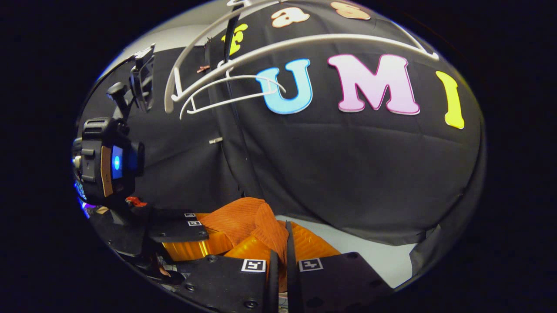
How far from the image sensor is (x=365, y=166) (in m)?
0.52

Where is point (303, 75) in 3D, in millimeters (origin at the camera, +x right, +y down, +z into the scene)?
(103, -417, 490)

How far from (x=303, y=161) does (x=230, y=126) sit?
56.2 cm

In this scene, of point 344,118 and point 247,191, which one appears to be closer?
point 344,118

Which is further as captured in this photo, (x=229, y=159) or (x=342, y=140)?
(x=229, y=159)

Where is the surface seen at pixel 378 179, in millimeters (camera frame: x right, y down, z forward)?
(439, 99, 496)

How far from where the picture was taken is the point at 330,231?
2.692 ft

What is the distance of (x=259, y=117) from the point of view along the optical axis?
0.72 meters

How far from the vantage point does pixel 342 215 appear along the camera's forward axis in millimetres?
710

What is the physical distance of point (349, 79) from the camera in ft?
1.31

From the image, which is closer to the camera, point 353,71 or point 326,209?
point 353,71

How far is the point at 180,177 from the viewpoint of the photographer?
2.448 ft

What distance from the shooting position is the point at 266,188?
0.98 m

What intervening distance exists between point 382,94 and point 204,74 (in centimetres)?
110.1

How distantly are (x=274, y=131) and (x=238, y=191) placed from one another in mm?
724

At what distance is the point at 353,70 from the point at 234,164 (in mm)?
1024

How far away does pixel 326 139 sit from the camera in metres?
0.57

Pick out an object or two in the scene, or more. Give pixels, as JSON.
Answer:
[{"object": "thin hanger", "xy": [226, 84]}, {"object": "white hanger", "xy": [305, 40]}]
